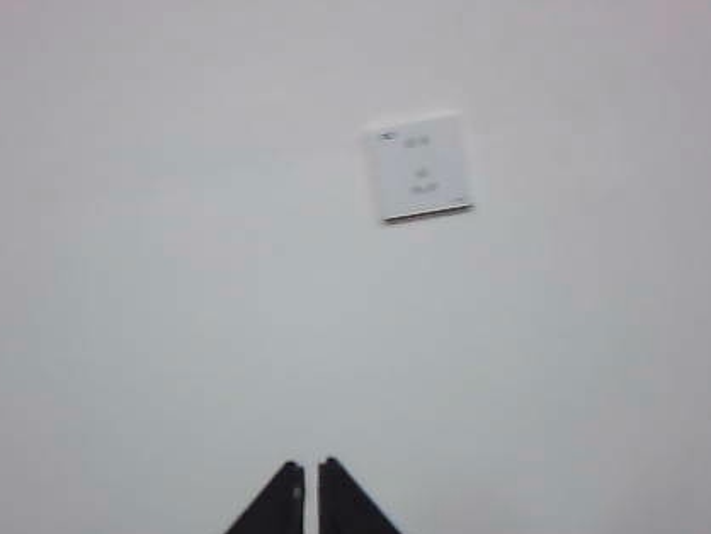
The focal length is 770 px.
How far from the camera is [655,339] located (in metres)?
0.761

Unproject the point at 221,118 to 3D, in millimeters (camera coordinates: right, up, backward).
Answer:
(-133, 148, -769)

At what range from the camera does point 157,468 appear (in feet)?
2.619

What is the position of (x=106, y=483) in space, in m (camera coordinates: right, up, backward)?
(-0.264, -0.230, -0.802)

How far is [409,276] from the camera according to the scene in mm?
772

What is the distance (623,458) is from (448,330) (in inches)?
8.44

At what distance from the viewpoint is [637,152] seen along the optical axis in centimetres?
75.0

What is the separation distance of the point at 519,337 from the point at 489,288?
0.057 metres

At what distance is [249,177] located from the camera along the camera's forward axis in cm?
77.2

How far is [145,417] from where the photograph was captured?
0.795m

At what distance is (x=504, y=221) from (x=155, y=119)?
0.360 meters

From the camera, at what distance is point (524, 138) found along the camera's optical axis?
2.476 feet

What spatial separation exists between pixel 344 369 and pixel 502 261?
0.191 meters

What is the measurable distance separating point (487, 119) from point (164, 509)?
518 mm

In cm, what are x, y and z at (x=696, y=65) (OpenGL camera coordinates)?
(31.5, 18.6, -74.3)

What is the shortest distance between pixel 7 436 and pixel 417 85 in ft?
1.837

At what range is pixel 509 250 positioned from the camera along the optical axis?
0.763 metres

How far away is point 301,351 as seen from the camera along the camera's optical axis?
2.565ft
